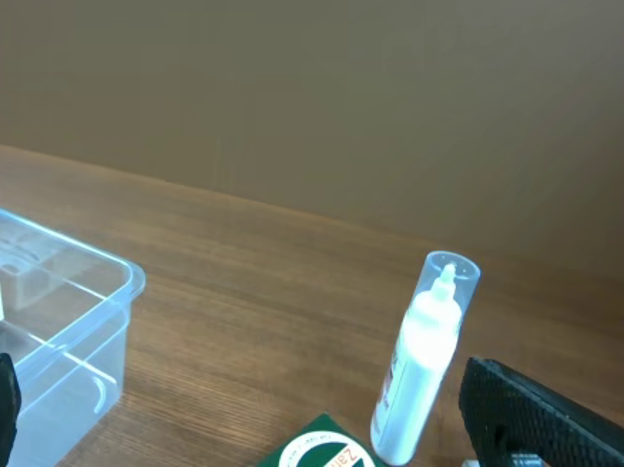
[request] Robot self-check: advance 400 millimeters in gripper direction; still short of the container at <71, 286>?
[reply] No
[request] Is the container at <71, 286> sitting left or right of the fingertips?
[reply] Left
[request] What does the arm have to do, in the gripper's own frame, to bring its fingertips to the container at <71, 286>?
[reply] Left by 138 millimeters, down by 127 millimeters, forward by 220 millimeters
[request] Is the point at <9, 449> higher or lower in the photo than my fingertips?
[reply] Lower
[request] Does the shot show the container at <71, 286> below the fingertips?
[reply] No
